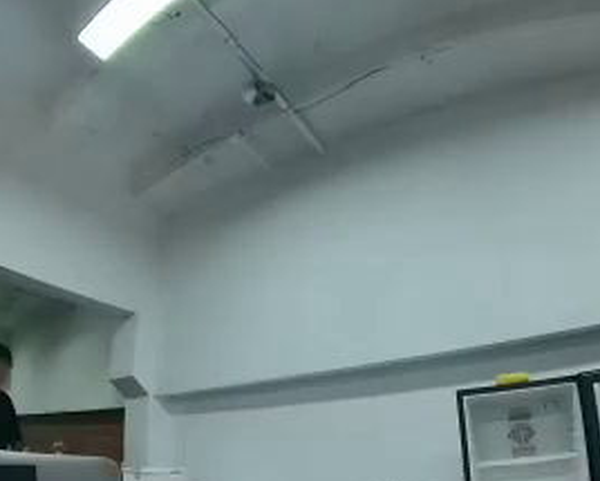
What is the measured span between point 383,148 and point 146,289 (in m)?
2.147

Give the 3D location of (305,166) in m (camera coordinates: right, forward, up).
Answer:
(0.032, 2.563, 0.537)

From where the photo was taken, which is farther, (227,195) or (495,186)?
(227,195)

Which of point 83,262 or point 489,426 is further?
point 83,262

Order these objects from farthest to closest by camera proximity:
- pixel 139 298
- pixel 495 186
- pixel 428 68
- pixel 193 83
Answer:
pixel 139 298
pixel 193 83
pixel 428 68
pixel 495 186

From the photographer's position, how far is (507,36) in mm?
1700

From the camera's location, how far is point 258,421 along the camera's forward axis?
1.964m

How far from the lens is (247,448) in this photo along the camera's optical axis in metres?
1.920

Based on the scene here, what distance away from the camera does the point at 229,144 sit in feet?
8.441

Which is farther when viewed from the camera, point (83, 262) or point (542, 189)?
point (83, 262)

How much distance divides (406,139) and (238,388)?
194.1 centimetres

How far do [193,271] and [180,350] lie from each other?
0.621 m

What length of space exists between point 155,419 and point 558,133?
3.323 meters

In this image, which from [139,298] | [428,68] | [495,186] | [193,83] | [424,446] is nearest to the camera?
[424,446]

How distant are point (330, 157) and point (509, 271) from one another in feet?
4.880

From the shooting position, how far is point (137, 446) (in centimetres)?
228.1

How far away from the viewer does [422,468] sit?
130.2 cm

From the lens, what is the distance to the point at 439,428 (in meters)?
1.348

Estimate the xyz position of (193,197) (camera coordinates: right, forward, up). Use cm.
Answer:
(-93.8, 314.5, 38.7)

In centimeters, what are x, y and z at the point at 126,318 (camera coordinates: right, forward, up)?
(-145.4, 275.8, -57.9)

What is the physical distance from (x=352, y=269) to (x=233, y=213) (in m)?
1.246

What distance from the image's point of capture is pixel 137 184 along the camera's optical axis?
307.8cm

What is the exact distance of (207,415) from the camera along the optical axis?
2.236 metres
